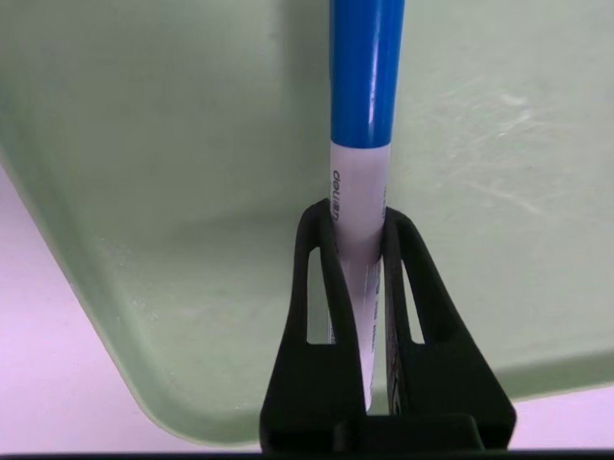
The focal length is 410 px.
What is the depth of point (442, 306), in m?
0.107
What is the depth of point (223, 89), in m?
0.121
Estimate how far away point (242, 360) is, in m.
0.168
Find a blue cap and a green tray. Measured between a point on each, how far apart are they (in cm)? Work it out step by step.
Blue cap: at (365, 20), depth ~ 10.3 cm
Green tray: at (146, 101), depth ~ 12.1 cm
Difference in the image plane ~ 6.5 cm
Depth difference = 12.1 - 10.3 = 1.8 cm
Distance = sqrt(difference in the image plane**2 + depth difference**2) = sqrt(6.5**2 + 1.8**2) = 6.7 cm
